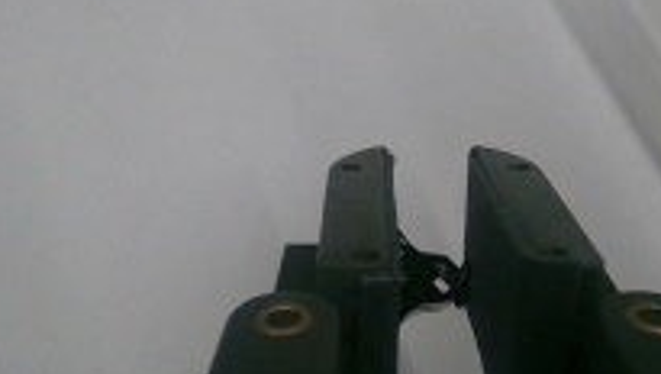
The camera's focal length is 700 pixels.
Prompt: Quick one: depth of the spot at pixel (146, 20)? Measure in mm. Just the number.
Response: 161

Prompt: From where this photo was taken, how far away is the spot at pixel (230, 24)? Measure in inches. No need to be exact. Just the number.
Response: 6

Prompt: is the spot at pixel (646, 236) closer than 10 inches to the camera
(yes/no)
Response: Yes

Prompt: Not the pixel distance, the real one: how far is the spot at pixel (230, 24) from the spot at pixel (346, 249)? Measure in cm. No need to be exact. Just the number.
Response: 10

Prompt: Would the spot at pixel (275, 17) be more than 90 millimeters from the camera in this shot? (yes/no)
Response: Yes

